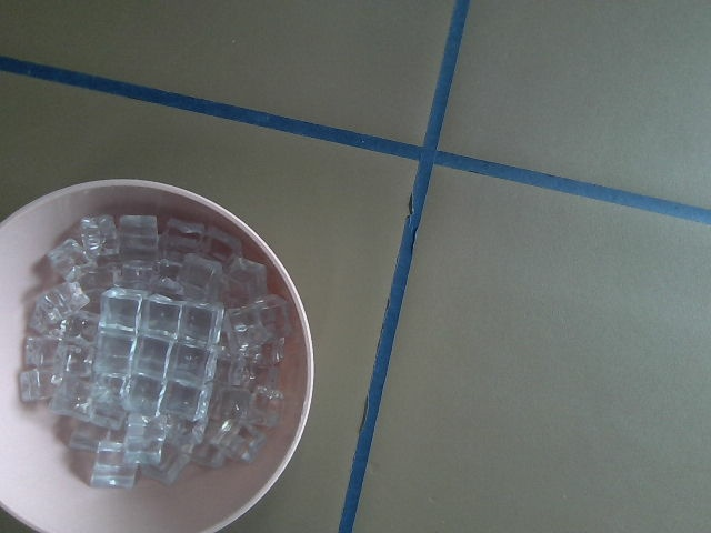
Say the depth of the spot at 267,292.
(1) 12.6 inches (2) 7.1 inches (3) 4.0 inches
(1)
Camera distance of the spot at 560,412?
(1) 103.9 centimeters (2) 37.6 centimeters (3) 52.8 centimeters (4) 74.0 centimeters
(2)
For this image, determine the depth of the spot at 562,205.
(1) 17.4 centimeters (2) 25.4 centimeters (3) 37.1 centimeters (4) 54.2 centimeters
(3)
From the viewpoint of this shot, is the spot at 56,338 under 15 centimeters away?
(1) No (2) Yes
(1)
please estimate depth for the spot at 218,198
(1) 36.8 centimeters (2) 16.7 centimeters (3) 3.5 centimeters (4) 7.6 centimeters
(1)
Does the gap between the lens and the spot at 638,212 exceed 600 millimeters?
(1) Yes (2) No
(2)
